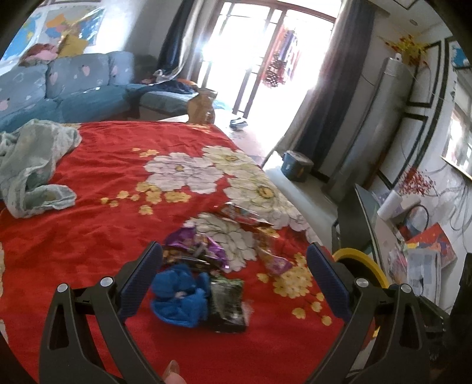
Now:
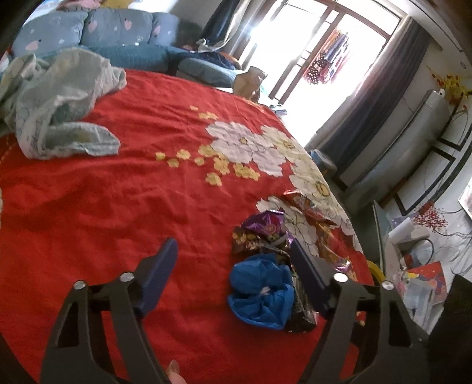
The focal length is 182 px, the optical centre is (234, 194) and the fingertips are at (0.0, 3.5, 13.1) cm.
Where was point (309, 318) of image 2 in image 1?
[234, 320]
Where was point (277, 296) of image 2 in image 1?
[188, 298]
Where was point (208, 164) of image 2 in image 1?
[142, 198]
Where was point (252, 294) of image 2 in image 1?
[168, 298]
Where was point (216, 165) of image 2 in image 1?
[148, 198]
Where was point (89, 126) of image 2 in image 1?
[53, 187]
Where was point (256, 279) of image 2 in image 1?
[168, 286]
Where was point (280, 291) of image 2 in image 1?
[191, 295]
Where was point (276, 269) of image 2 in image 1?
[186, 276]
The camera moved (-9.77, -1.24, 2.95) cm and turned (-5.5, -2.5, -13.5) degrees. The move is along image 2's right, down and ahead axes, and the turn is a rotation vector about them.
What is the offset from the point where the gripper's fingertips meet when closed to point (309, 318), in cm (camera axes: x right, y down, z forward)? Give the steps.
Same point in image 1: (234, 320)
Lens distortion: too large to triangulate
Estimated depth ≈ 14.1 cm
Right of the camera ≈ 7.6 cm
Down from the camera ≈ 12.7 cm
From the fingertips = (right, down, depth) - fingertips = (7.6, 12.7, 14.1) - (0.0, 3.5, 13.1) = (7.6, 9.2, 1.0) cm
Between the fingers? no
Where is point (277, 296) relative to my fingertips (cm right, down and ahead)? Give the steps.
Same point in image 1: (188, 298)
Lens distortion: too large to triangulate
Estimated depth ≈ 13.6 cm
Right of the camera ≈ 3.7 cm
Down from the camera ≈ 8.8 cm
From the fingertips = (right, down, depth) - fingertips = (3.7, 8.8, 13.6) - (0.0, 3.5, 13.1) = (3.7, 5.3, 0.5) cm
Between the fingers? no
